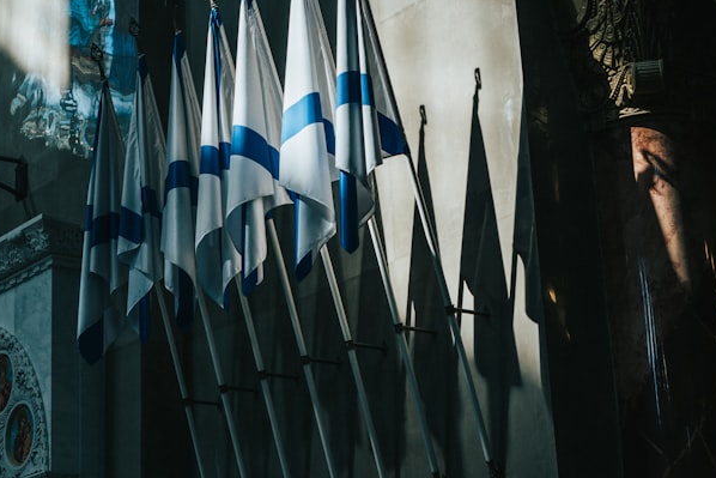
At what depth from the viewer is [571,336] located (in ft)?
22.2

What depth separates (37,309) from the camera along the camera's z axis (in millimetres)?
9391

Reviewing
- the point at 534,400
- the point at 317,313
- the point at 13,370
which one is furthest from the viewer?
the point at 13,370

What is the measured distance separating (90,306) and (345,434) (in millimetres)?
1735

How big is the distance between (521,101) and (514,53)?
246mm

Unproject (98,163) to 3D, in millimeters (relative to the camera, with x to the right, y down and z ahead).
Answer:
(-1513, -439, 8694)

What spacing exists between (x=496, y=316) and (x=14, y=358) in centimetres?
383

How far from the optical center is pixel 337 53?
7.14 metres

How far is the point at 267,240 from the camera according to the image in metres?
8.21

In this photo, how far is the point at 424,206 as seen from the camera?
7191 mm

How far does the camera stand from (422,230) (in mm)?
7384

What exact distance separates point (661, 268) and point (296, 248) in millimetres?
1804

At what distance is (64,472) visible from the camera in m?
8.84

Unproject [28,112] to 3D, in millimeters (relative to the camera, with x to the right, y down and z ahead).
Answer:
(-2302, -884, 10355)

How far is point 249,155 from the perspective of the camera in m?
7.51

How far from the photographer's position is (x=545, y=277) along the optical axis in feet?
22.1

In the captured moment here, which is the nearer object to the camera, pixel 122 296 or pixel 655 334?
pixel 655 334

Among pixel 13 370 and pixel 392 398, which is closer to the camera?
pixel 392 398

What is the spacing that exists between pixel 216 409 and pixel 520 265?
255 centimetres

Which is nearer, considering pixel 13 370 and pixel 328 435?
pixel 328 435

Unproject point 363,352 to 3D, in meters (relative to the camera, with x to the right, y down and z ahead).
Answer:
(0.03, 0.57, 7.63)

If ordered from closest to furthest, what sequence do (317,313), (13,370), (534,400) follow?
1. (534,400)
2. (317,313)
3. (13,370)

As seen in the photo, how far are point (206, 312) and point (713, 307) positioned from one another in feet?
9.67
